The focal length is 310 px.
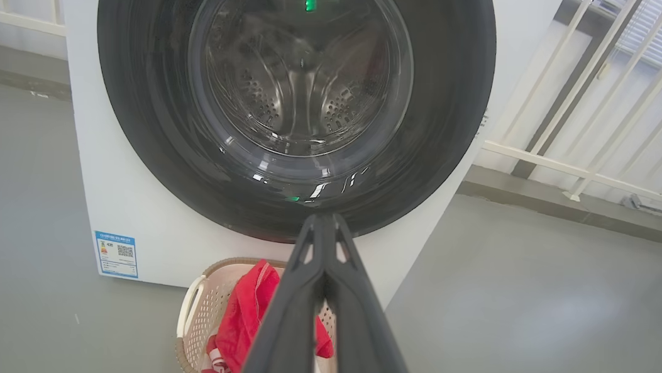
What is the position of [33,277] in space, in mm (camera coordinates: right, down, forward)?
(-525, 160, 501)

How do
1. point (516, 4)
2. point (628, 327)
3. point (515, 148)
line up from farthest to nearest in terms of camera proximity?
point (515, 148)
point (628, 327)
point (516, 4)

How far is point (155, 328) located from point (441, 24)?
648mm

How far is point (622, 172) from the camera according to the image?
1565 mm

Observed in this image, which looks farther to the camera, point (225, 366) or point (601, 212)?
point (601, 212)

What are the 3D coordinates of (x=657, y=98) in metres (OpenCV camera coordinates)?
(1.547, -0.419, 1.391)

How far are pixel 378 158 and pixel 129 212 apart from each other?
0.427 meters

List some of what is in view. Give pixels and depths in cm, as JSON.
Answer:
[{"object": "white railing", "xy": [606, 78], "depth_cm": 135.3}]

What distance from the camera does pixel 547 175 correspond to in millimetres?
1568

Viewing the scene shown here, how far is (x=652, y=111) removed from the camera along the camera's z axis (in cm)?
142.3

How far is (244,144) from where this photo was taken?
485 millimetres

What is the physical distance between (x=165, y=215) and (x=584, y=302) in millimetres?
1424

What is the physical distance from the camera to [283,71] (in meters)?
0.449

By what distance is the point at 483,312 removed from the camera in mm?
873

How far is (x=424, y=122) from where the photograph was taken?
0.454m

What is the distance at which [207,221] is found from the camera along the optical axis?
20.66 inches

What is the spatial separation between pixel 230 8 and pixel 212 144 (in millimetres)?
186
